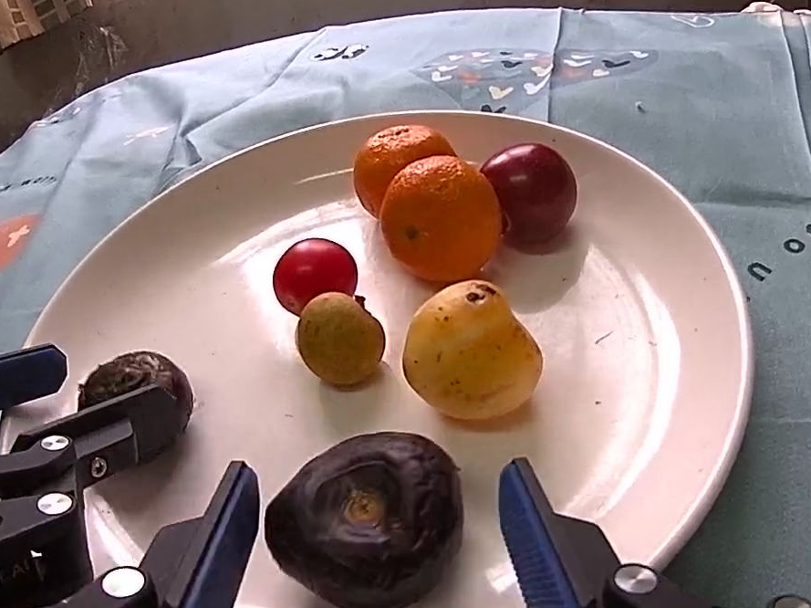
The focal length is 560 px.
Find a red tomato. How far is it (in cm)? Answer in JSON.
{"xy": [311, 268], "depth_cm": 19.5}
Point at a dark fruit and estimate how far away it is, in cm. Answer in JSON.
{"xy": [368, 524], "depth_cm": 11.0}
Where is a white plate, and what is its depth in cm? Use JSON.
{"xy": [630, 429], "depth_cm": 14.4}
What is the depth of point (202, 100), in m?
0.405
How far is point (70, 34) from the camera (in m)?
1.012
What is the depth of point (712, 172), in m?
0.215
